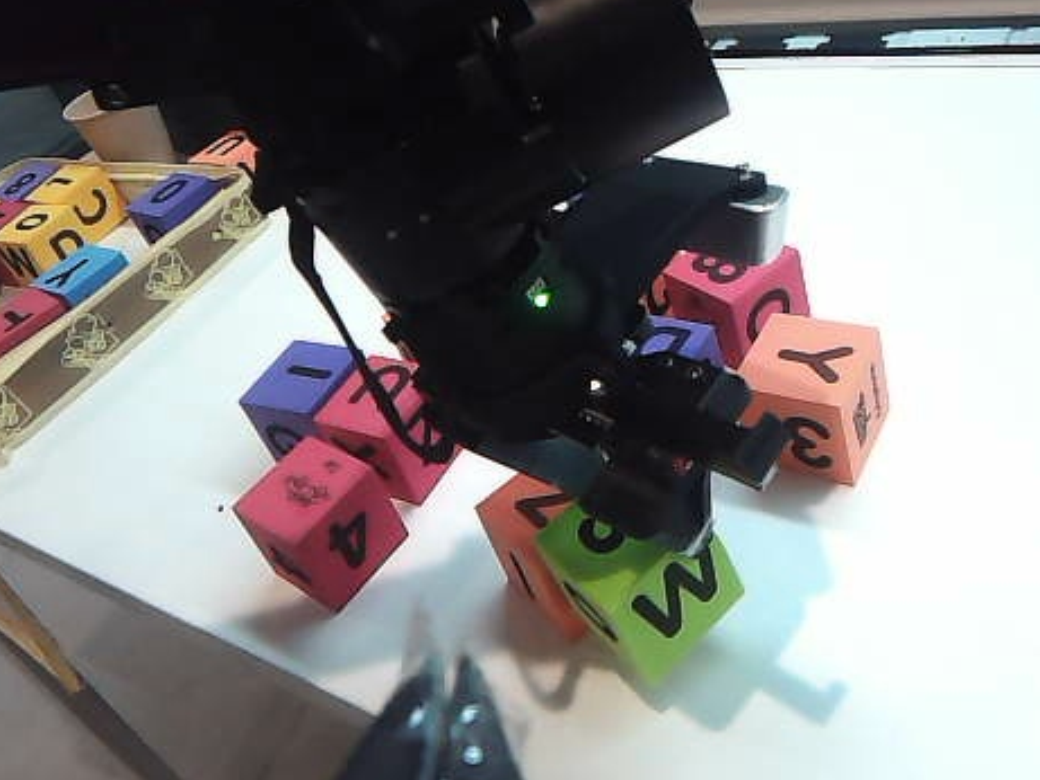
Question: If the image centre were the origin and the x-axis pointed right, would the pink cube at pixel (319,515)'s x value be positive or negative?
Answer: Negative.

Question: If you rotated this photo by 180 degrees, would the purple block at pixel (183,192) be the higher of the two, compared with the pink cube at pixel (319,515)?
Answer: No.

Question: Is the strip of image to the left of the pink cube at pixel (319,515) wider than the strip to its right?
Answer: No.

